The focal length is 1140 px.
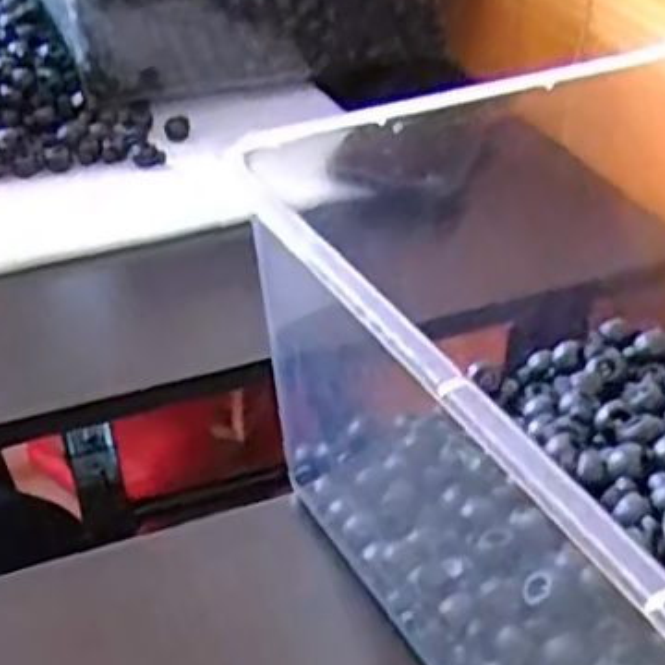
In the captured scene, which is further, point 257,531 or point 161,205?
point 161,205

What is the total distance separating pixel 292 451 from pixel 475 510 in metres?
0.086

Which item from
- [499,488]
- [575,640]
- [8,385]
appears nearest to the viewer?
[575,640]

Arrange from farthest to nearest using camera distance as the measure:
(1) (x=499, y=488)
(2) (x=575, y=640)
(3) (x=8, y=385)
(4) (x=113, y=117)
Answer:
1. (4) (x=113, y=117)
2. (3) (x=8, y=385)
3. (1) (x=499, y=488)
4. (2) (x=575, y=640)

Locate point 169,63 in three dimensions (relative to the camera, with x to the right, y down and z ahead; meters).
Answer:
(-0.103, -0.169, 0.710)

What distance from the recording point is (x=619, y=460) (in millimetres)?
405

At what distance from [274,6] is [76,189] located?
183 mm

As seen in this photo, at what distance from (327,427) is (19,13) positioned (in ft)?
1.376

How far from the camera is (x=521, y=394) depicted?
491 millimetres

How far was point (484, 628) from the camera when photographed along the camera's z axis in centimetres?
35.8

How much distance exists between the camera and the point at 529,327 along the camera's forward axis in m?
0.609

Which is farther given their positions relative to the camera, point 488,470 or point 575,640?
point 488,470

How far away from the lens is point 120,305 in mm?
611

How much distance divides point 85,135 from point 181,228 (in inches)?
4.19

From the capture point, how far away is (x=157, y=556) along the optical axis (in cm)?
43.5

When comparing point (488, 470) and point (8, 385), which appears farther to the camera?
point (8, 385)

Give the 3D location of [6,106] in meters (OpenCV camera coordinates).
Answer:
(-0.196, -0.136, 0.672)

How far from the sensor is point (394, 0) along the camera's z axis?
0.772m

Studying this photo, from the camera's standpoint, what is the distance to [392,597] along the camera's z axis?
411mm

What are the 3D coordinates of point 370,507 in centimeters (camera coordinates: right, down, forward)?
(1.4, 6.5, 42.8)

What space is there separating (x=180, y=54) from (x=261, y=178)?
0.137m

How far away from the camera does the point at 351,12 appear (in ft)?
2.504

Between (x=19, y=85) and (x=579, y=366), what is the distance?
38.3 cm
